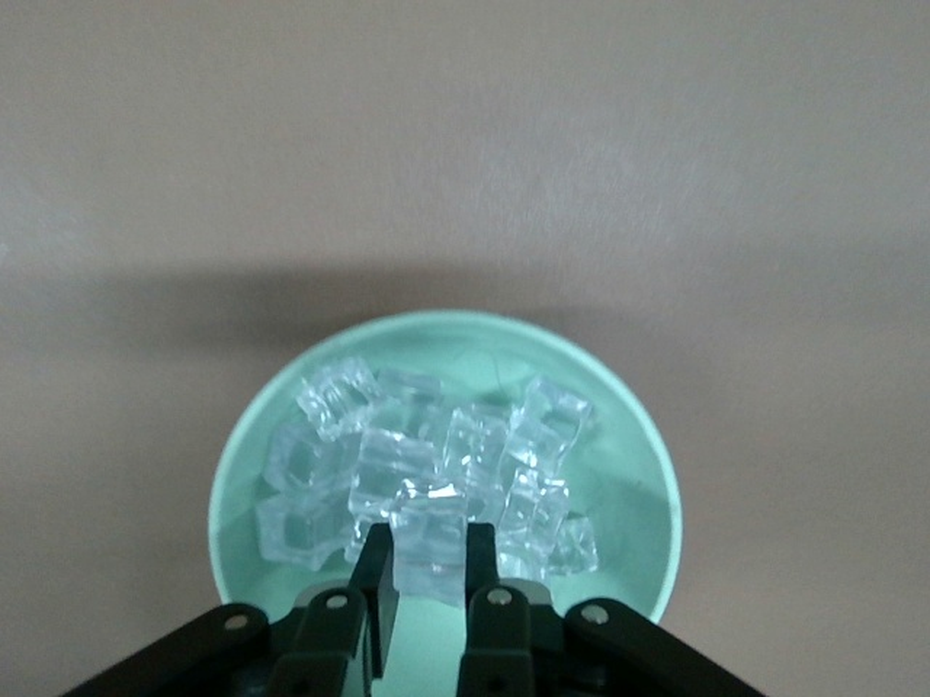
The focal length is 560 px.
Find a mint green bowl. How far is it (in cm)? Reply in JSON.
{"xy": [483, 355], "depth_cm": 18.9}
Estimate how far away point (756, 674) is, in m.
0.231
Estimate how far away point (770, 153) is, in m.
0.193
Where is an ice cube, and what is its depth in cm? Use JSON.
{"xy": [305, 463], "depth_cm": 17.9}
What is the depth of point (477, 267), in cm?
19.8
